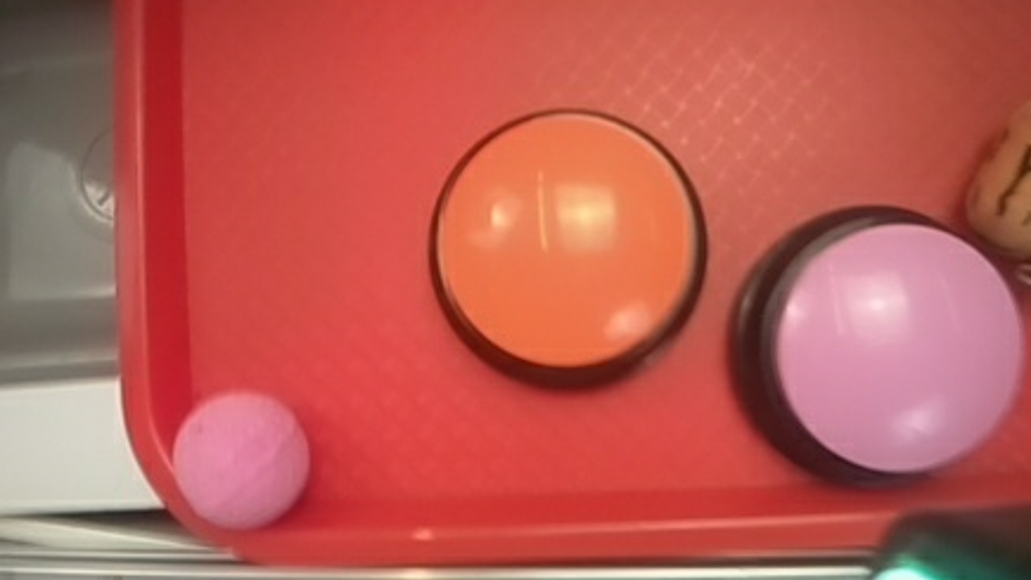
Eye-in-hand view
- Can you estimate how wide the pink ball actually is in millimeters? Digits only.
= 41
- Along the viewing direction, how far away is the pink ball in millimeters? Digits only.
= 236
- What's the depth of the pink button in this frame in millimeters? Digits only.
= 224
